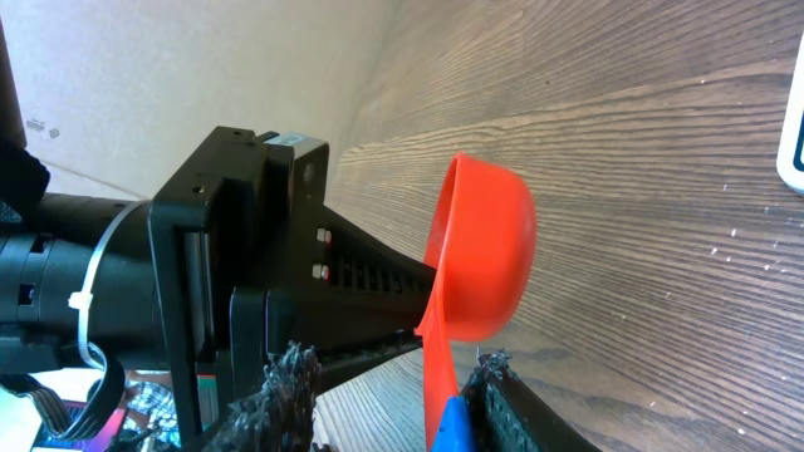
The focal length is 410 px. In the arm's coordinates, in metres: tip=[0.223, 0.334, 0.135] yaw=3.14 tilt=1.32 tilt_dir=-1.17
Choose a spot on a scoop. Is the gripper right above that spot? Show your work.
Scoop: pixel (481, 242)
Where the gripper would land: (712, 444)
Error right in the picture ≈ 0.006 m (as if seen from straight overhead; perspective puts the point's pixel left of the landing spot)
Error up in the picture ≈ 0.045 m
Picture right, in the arm's axes = (cos(yaw), sin(yaw)) = (cos(3.14), sin(3.14)) = (-1.000, 0.002)
Picture up, in the arm's axes = (-sin(yaw), cos(yaw)) = (-0.002, -1.000)
Move = error right × picture right + error up × picture up = 0.006 × (-1.000, 0.002) + 0.045 × (-0.002, -1.000) = (-0.006, -0.045) m
Target = tip + move = (0.223, 0.334) + (-0.006, -0.045) = (0.217, 0.289) m
Distance to move = √((-0.006)² + (-0.045)²) = 0.045 m
Lined up (within 0.02 m)? 0.045 ≥ 0.02, so no
